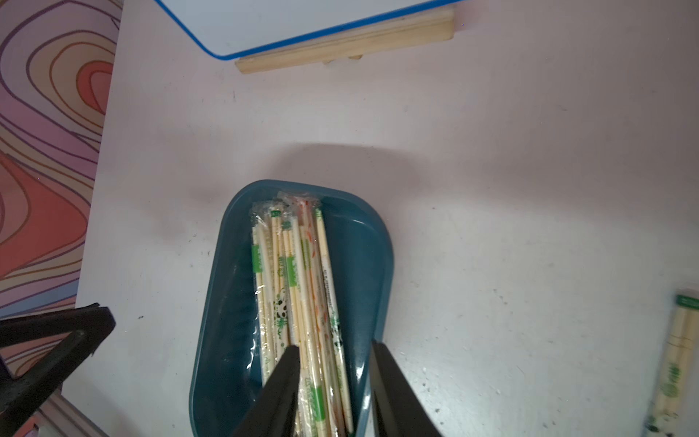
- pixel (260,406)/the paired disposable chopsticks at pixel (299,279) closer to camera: pixel (260,406)
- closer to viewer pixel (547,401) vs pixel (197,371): pixel (547,401)
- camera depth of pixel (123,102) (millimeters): 419
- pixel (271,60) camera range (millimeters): 261
